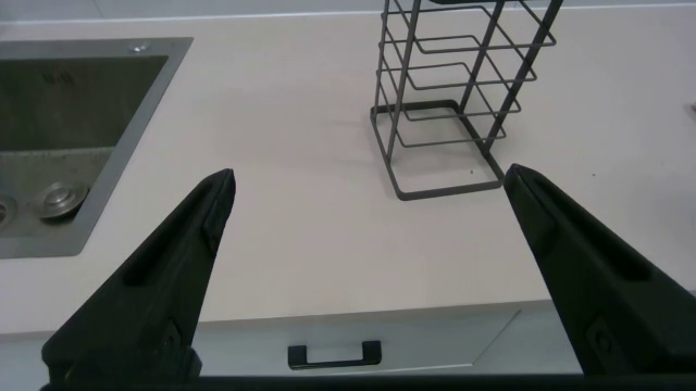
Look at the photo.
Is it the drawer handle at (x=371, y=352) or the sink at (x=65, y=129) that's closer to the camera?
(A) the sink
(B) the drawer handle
B
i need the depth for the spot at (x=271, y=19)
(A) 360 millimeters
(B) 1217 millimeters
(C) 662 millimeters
C
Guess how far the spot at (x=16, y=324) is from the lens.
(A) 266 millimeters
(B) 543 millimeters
A
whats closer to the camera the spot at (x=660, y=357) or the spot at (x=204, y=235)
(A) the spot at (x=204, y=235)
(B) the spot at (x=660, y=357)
B
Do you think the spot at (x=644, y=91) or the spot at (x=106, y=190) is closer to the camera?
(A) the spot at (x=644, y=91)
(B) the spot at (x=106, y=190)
B
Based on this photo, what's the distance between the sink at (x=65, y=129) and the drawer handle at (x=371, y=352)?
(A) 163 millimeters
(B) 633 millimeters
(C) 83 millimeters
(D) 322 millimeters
B
